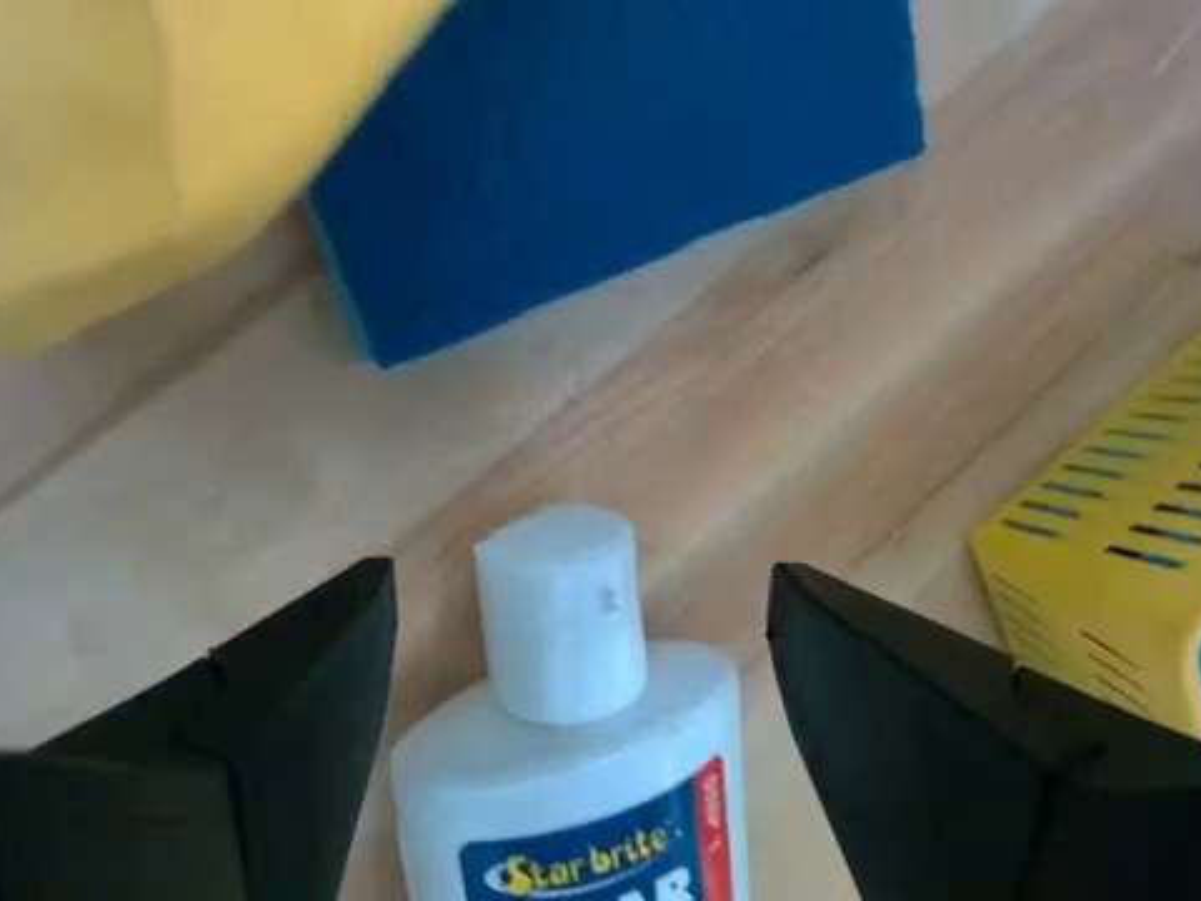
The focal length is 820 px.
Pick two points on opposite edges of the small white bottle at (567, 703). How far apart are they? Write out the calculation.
True size ≈ 5.2 cm
Opposite edges: (449, 703), (736, 703)
Size in pixels = 736 - 449 = 287 px
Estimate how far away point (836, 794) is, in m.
0.087
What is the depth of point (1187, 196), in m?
0.195
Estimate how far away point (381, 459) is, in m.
0.137
